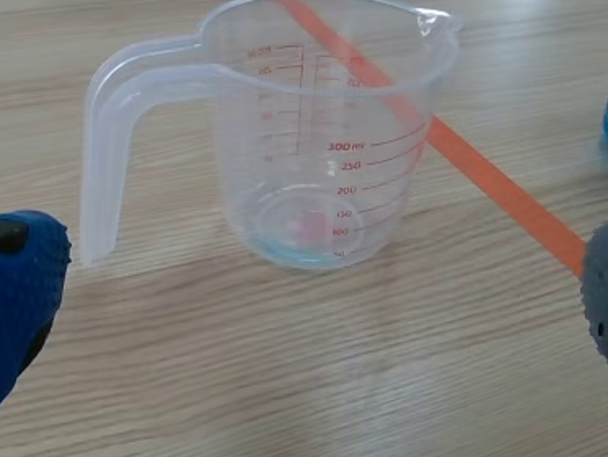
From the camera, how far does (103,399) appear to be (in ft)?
0.684

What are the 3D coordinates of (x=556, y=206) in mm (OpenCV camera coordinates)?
(120, -10, 314)

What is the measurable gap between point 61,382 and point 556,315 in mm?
187

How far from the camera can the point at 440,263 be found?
275 mm

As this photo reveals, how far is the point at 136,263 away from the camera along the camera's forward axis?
0.263 metres

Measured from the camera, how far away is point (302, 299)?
0.828 ft

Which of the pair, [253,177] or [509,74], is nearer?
[253,177]

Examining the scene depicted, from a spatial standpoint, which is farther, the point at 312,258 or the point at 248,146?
the point at 312,258

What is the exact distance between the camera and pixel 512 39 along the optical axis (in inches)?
18.87

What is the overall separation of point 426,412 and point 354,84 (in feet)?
0.446

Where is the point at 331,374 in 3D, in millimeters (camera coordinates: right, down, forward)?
(9, 51, 224)

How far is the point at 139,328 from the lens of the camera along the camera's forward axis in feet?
0.769

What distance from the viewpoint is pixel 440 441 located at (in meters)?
0.205

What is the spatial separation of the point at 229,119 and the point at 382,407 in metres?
0.110

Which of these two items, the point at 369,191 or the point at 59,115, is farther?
the point at 59,115

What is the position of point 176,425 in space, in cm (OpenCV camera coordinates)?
(-4.1, 6.3, 20.2)

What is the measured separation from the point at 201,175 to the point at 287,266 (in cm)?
7.9

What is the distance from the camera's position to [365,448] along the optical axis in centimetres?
20.1

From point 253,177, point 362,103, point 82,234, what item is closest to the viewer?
point 362,103

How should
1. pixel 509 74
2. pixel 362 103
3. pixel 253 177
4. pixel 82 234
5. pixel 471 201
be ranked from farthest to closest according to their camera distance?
pixel 509 74 → pixel 471 201 → pixel 82 234 → pixel 253 177 → pixel 362 103

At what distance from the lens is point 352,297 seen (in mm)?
255

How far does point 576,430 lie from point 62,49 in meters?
0.381

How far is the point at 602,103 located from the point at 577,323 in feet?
0.678
